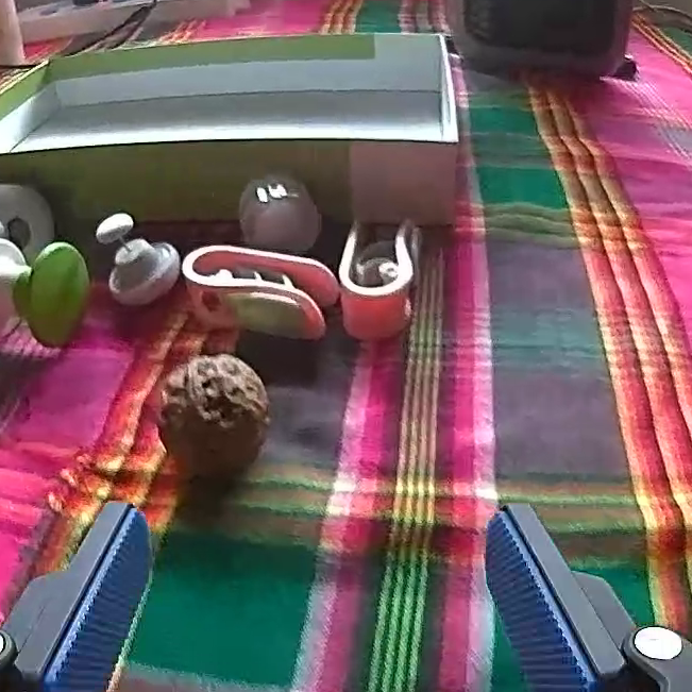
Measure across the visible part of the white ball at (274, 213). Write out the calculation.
Real size ≈ 2.9 cm
Endpoints: (238, 209), (322, 219)
Size in pixels = √((322 − 238)² + (219 − 209)²) = 85 px
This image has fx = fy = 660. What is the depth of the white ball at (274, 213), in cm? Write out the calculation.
Distance from the camera = focal length × real size ÷ size in pixels = 660 × 2.9 ÷ 85 = 22.5 cm
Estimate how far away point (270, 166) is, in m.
0.230
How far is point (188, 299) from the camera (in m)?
0.218
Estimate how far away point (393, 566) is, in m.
0.138
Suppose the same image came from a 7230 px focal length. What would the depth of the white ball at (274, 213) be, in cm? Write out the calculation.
Distance from the camera = focal length × real size ÷ size in pixels = 7230 × 2.9 ÷ 85 = 246.7 cm
